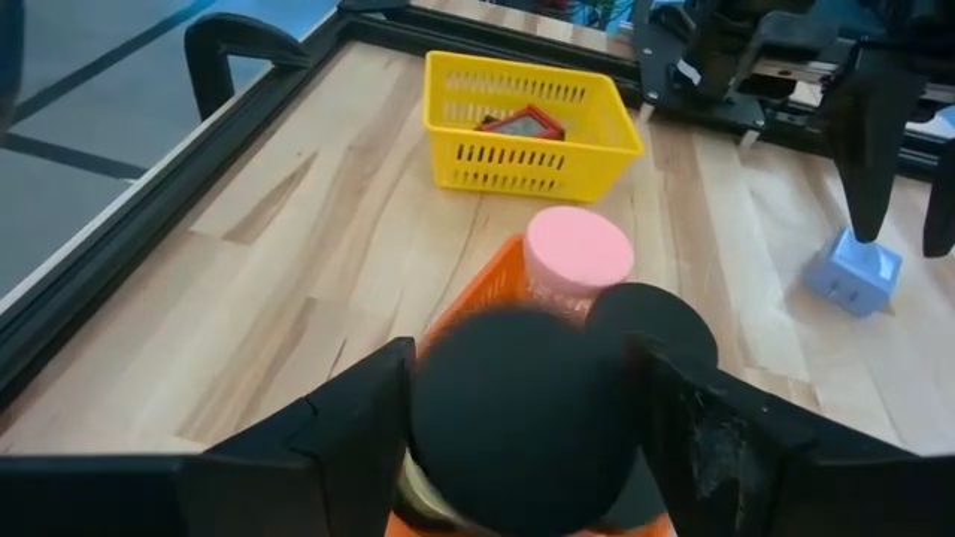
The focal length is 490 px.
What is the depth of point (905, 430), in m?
0.281
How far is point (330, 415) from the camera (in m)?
0.067
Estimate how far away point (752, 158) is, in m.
0.466
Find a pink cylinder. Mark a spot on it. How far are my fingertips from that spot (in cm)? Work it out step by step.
Where the fingertips would meet: pixel (525, 357), depth ≈ 11.0 cm
Pink cylinder: pixel (578, 251), depth ≈ 18.8 cm
Ahead = object depth - fingertip depth = 18.8 - 11.0 = 7.8 cm
Right of the fingertips ≈ 2.8 cm
Down from the fingertips ≈ -2.8 cm
Straight-line distance = sqrt(ahead^2 + right^2 + down^2) = sqrt(7.8^2 + 2.8^2 + (-2.8)^2) = 8.7 cm
